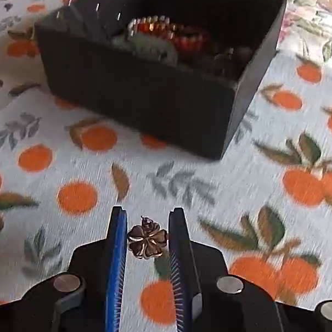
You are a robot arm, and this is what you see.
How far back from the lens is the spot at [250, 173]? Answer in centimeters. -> roughly 18.7 centimeters
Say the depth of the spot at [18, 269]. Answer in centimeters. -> roughly 14.6 centimeters
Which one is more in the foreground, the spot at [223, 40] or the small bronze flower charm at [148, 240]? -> the small bronze flower charm at [148, 240]
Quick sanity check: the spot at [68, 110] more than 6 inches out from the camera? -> yes
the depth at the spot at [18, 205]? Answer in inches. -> roughly 6.6 inches
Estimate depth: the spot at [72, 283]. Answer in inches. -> roughly 3.1 inches
